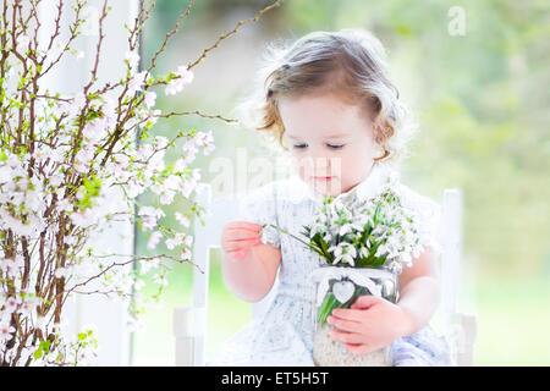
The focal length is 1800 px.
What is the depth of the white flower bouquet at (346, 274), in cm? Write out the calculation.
Edges: (353, 193), (353, 366)
True span ≈ 19.2 cm
Span in pixels = 366 − 193 = 173 px
Depth = focal length × true span ÷ span in pixels = 1800 × 19.2 ÷ 173 = 199.8 cm
